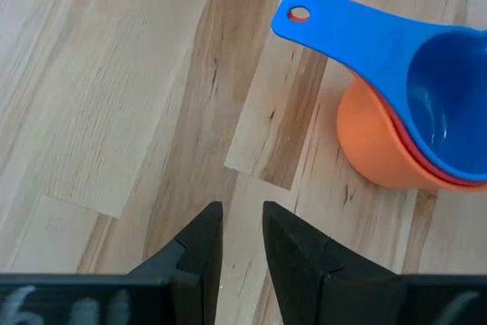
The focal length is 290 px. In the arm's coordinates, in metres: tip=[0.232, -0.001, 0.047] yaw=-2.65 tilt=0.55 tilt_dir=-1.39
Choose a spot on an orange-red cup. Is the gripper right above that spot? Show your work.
Orange-red cup: at (380, 154)
Where the gripper would land: (218, 216)
Gap right in the image ≈ 0.079 m
Gap up in the image ≈ 0.031 m
Image right, in the arm's axes = (cos(yaw), sin(yaw)) = (cos(-2.65), sin(-2.65)) = (-0.882, -0.472)
Image up, in the arm's axes = (-sin(yaw), cos(yaw)) = (0.472, -0.882)
Move = gap right × image right + gap up × image up = 0.079 × (-0.882, -0.472) + 0.031 × (0.472, -0.882) = (-0.055, -0.065) m
Target = tip + move = (0.232, -0.001) + (-0.055, -0.065) = (0.177, -0.066) m
Distance to move = √((-0.055)² + (-0.065)²) = 0.085 m
Lined up (within 0.02 m)? 0.085 ≥ 0.02, so no
